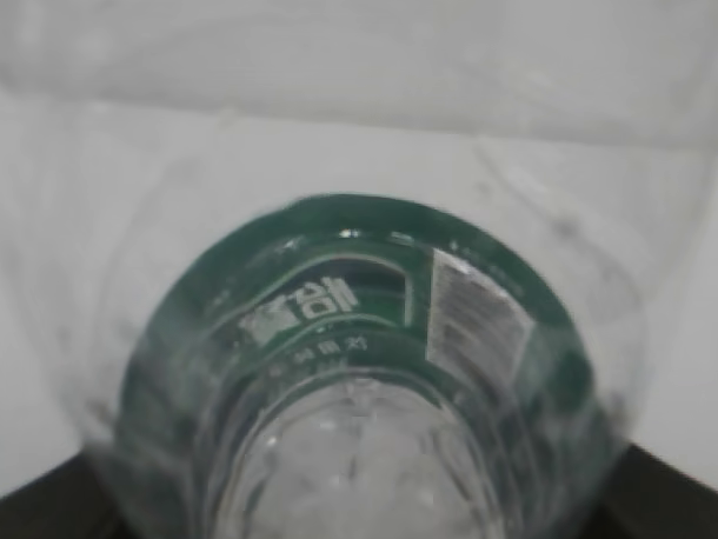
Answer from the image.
(1) What's nearer the camera in this picture, point column 620, row 494 or point column 41, row 7?
Solution: point column 620, row 494
(2) Checking: how far is point column 90, row 8 from my camera right now? Report lengths in mm. Just the number.
Solution: 362
(3) depth from camera for point column 107, row 48
Report lengths in mm. Just the number.
Solution: 375
(4) Along the viewing direction, how far away is point column 387, row 11? Report lengths in mm. Just the number.
Solution: 352
(5) what is distance of point column 517, row 40 to the camera
Report lengths in mm. Just the number.
Solution: 358
(6) What depth does the camera see point column 666, row 374 at? Report lengths in mm. Just the number.
Solution: 225
(7) Can you estimate how far point column 666, row 374 is from point column 41, row 7? Report lengths in mm. Just the number.
Solution: 405
(8) Based on this photo, what's the distance between point column 620, row 494 and point column 90, row 8? Report lengths in mm. Just the number.
Solution: 403
